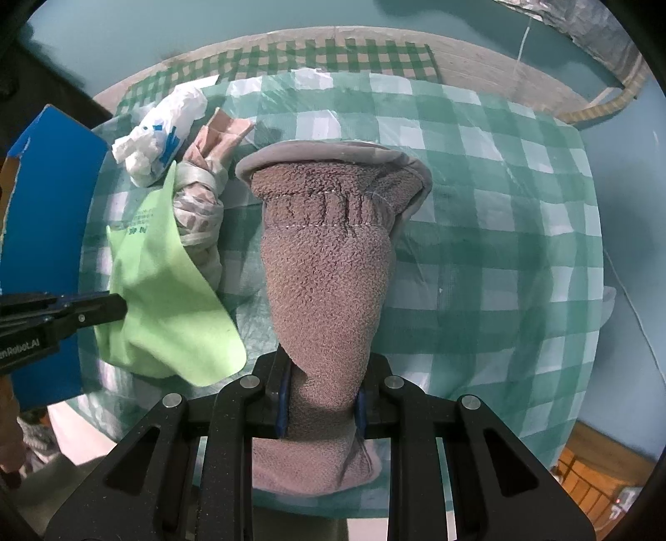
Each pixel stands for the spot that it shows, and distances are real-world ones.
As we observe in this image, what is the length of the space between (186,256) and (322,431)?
113 millimetres

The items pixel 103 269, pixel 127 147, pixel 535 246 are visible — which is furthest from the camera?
pixel 103 269

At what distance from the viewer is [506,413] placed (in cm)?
14.0

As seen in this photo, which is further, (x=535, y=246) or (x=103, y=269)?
(x=103, y=269)

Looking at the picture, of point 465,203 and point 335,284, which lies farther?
point 465,203

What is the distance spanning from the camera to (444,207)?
6.39 inches

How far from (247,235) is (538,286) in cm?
22.6

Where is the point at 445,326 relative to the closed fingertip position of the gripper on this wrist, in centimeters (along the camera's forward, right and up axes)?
(2.6, 8.1, -0.2)

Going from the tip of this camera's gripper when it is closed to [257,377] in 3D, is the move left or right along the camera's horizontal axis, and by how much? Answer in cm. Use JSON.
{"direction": "left", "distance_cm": 2.3}

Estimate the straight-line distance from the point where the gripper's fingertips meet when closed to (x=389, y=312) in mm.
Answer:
53

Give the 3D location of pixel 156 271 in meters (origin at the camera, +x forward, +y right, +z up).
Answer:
(0.130, -0.099, -0.002)

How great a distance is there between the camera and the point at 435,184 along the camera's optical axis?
0.164 m

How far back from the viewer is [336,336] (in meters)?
0.080

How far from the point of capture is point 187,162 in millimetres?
139

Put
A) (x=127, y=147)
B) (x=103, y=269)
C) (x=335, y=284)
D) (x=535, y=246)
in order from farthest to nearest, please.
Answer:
1. (x=103, y=269)
2. (x=535, y=246)
3. (x=127, y=147)
4. (x=335, y=284)

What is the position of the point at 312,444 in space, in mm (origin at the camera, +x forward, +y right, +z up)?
(88, -4, -72)

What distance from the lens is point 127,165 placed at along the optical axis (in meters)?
0.143

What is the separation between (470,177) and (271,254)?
6.40 inches

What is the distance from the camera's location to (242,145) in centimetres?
18.1

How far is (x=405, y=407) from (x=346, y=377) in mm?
23

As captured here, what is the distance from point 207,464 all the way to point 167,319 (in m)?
0.131

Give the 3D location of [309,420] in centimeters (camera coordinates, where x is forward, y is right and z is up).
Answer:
(8.3, -0.5, -5.6)

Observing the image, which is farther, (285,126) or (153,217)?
(285,126)

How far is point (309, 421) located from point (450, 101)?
248 millimetres

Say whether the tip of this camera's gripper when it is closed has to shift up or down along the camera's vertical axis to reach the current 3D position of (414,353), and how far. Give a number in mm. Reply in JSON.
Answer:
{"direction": "down", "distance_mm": 19}

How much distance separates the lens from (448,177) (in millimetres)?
164

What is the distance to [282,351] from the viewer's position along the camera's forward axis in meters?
0.092
